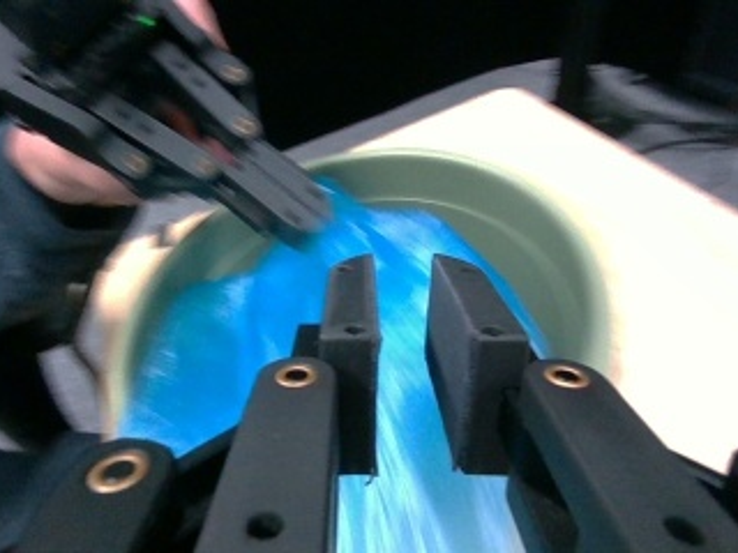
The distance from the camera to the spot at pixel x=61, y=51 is 16.7 centimetres.
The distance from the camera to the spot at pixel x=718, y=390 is 36.4 centimetres.
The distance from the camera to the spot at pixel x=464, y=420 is 8.0 centimetres.
